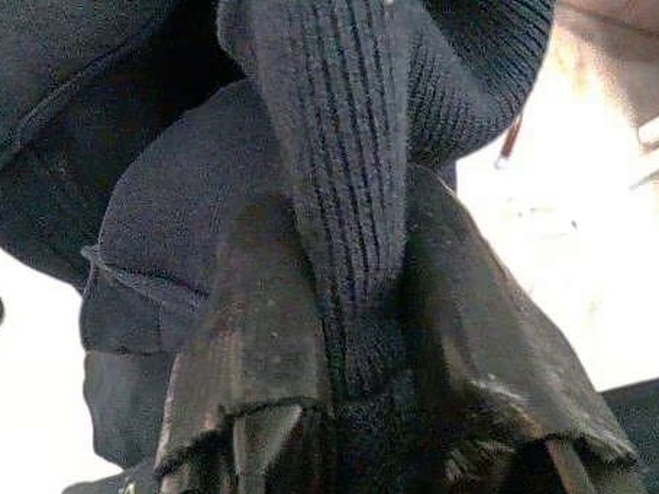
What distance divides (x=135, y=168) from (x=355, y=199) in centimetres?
8.9

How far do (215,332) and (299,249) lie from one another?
1.4 centimetres

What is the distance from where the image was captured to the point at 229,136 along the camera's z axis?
0.117 meters

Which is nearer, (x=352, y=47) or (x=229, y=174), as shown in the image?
(x=352, y=47)

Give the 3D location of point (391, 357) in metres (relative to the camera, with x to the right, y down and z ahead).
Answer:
(0.007, 0.013, 0.068)

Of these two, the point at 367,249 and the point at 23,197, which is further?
the point at 23,197

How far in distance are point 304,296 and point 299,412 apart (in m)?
0.013

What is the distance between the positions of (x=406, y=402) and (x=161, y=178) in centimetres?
8.5

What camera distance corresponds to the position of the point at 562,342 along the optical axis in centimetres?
6.5

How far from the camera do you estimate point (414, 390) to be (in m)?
0.067

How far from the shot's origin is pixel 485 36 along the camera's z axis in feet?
0.290

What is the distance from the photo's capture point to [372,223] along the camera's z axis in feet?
0.214

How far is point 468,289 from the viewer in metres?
0.064

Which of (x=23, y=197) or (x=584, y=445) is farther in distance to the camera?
(x=23, y=197)

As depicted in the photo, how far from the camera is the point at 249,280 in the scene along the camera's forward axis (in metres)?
0.064

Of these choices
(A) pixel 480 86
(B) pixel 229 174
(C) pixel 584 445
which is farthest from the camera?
(B) pixel 229 174

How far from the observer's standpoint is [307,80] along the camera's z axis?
0.061m

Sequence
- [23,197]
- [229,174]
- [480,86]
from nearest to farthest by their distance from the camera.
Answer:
[480,86], [229,174], [23,197]

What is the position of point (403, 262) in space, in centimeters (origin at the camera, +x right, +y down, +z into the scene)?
(0.9, 0.2, 7.0)

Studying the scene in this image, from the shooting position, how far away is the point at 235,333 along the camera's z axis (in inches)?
2.34

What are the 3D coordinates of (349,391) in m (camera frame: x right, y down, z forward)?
(0.002, 0.017, 0.067)

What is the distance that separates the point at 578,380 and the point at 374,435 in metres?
0.023

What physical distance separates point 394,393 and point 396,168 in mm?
26
